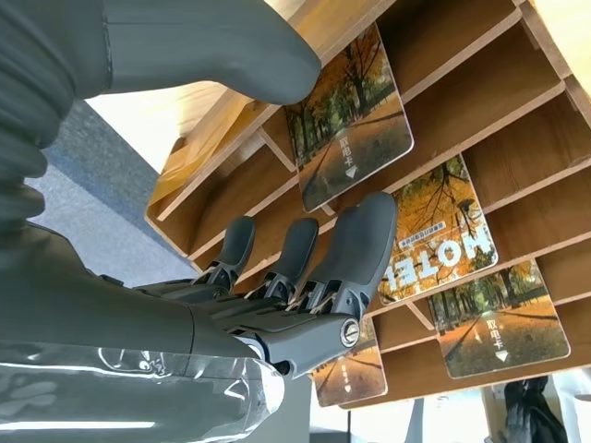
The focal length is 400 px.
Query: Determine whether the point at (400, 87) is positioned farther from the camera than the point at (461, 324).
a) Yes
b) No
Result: b)
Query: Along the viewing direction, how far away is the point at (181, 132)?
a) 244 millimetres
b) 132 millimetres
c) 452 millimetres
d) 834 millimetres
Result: a)
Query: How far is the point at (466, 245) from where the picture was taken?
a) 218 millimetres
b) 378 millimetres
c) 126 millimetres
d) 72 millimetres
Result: c)
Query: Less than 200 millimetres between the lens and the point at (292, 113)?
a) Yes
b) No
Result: a)
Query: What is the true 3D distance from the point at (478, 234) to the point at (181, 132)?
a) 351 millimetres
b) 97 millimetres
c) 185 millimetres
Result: c)
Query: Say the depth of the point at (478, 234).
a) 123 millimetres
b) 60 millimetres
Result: a)
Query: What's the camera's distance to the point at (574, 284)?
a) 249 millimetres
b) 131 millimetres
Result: b)
